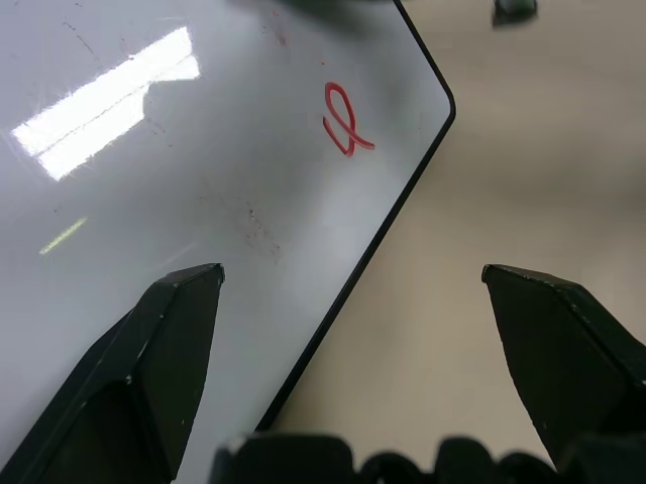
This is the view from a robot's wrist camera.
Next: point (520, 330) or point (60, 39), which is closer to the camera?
Point (520, 330)
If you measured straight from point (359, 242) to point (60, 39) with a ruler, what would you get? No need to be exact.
Approx. 5 inches
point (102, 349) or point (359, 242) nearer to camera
Point (102, 349)
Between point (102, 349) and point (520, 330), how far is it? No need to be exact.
Approx. 3 inches
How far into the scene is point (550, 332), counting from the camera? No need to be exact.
Approx. 3 inches
